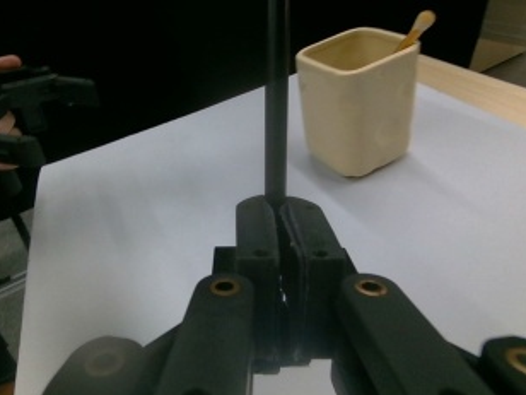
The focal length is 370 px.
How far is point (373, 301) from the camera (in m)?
0.068
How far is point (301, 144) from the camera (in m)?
0.421
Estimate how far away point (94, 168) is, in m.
0.487
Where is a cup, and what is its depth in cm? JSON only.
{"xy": [356, 76], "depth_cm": 28.5}
